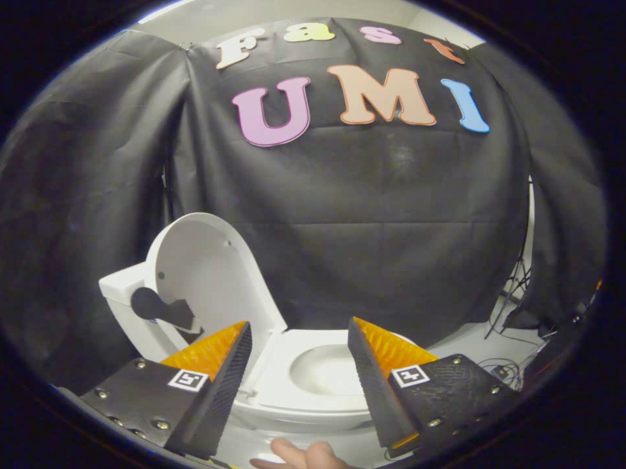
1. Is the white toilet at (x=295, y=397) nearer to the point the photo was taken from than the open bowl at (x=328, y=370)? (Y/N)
Y
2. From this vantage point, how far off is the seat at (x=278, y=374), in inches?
about 15.9 inches
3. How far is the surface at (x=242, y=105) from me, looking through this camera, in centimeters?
about 68.5 centimeters
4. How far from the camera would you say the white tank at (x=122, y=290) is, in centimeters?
about 20.9 centimeters
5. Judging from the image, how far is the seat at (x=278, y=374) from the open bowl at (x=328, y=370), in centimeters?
about 14.9 centimeters
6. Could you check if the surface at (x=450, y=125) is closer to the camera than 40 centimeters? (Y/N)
N
